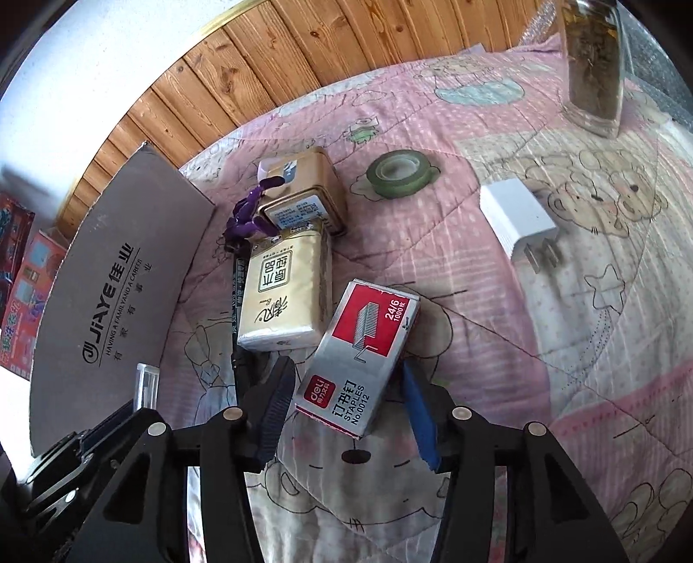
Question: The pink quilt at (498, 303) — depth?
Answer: 4.6 inches

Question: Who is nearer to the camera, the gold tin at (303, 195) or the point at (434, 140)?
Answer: The gold tin at (303, 195)

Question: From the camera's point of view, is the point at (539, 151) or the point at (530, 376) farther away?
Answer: The point at (539, 151)

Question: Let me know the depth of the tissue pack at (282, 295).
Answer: 5.4 inches

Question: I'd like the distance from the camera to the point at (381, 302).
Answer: 4.9 inches

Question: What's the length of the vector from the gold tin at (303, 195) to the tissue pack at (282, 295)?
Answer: 2.4 inches

